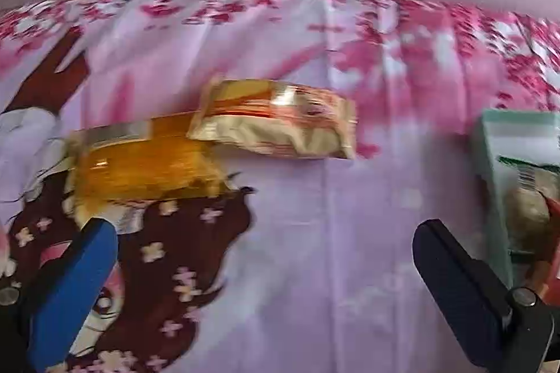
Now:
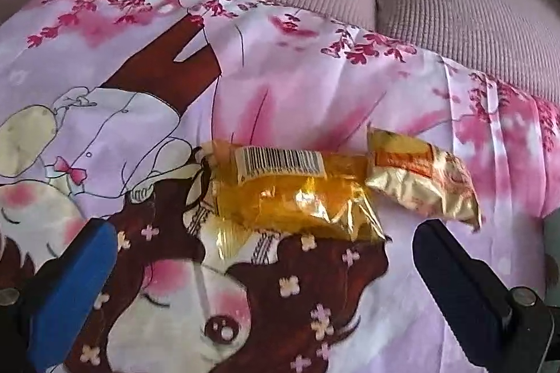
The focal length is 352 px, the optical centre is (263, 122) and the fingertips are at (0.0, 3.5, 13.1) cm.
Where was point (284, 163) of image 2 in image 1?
[112, 135]
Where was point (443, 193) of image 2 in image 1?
[294, 130]
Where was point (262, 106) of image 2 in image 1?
[124, 90]
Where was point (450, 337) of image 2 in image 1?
[343, 290]
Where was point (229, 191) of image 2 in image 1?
[78, 172]
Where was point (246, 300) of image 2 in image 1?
[119, 270]
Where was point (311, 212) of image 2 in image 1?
[148, 176]
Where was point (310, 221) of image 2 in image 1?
[156, 185]
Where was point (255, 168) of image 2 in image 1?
[89, 146]
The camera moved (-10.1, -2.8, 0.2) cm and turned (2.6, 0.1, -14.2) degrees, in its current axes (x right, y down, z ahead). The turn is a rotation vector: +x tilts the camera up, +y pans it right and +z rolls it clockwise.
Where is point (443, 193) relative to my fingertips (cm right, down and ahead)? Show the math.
Match in image 1: (294, 130)
Lens distortion: too large to triangulate
Estimated depth ≈ 20.2 cm
Right of the camera ≈ 11.6 cm
Down from the camera ≈ 4.5 cm
From the fingertips = (right, down, depth) - fingertips = (11.6, 4.5, 20.2) - (0.0, 3.5, 13.1) = (11.6, 1.0, 7.1) cm
Between the fingers? no
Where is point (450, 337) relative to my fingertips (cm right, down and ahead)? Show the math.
Match in image 1: (343, 290)
Lens distortion: too large to triangulate
Estimated depth ≈ 17.2 cm
Right of the camera ≈ 12.1 cm
Down from the camera ≈ 13.8 cm
From the fingertips = (right, down, depth) - fingertips = (12.1, 13.8, 17.2) - (0.0, 3.5, 13.1) = (12.1, 10.3, 4.1) cm
Between the fingers? no
